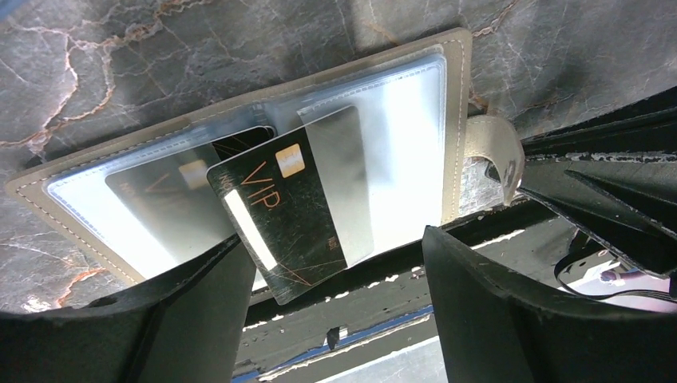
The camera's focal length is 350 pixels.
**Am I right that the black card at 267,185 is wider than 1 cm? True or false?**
true

